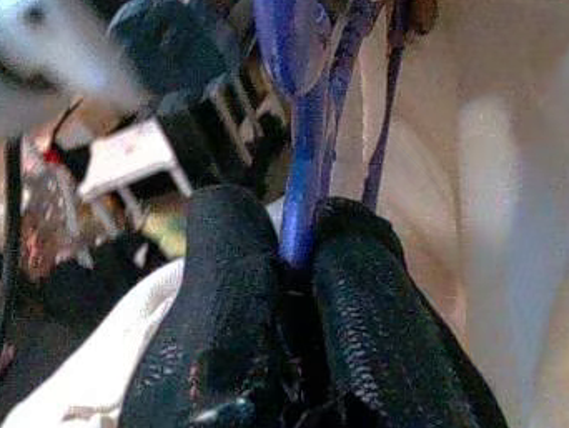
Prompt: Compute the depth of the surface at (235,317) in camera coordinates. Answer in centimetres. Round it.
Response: 7 cm

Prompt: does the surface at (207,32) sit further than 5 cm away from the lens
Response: Yes

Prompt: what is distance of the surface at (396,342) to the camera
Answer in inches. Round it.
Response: 3 in

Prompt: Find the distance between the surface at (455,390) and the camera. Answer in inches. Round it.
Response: 3 in

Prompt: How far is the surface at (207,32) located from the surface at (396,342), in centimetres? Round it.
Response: 6 cm

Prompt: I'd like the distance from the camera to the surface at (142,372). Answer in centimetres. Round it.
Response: 7 cm

